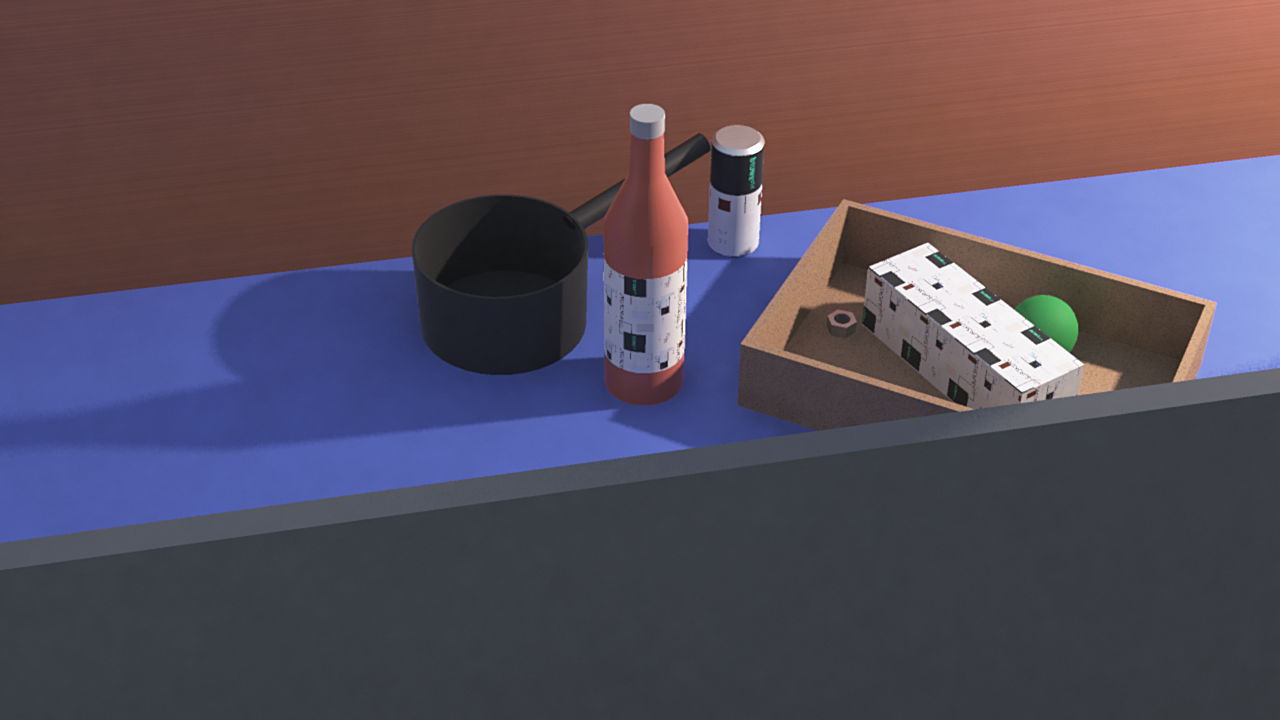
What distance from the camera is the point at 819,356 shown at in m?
1.900

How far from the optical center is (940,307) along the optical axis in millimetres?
1843

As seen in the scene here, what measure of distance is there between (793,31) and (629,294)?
49.6 centimetres

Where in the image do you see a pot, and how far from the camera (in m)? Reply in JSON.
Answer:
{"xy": [511, 264], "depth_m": 1.995}

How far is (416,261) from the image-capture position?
1.859 meters

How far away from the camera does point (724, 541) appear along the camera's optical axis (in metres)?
1.085

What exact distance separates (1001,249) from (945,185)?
15.48 inches

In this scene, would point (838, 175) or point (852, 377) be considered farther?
point (838, 175)

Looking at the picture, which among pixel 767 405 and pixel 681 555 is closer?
pixel 681 555

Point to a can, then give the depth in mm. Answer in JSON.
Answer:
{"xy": [735, 191], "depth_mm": 1969}

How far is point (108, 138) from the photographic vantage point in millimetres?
2027

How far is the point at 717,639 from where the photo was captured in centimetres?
113.6

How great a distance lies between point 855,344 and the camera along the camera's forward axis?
191.5cm

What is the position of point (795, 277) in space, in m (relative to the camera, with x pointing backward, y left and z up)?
(-1.878, -0.150, 0.079)

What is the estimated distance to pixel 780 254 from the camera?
2.033 m

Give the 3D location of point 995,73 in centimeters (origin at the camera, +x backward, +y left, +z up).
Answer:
(-221.3, -40.3, 32.5)

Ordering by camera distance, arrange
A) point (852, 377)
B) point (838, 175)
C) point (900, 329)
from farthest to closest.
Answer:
1. point (838, 175)
2. point (900, 329)
3. point (852, 377)

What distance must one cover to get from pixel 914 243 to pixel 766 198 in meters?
0.329

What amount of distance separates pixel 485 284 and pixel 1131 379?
0.645 metres
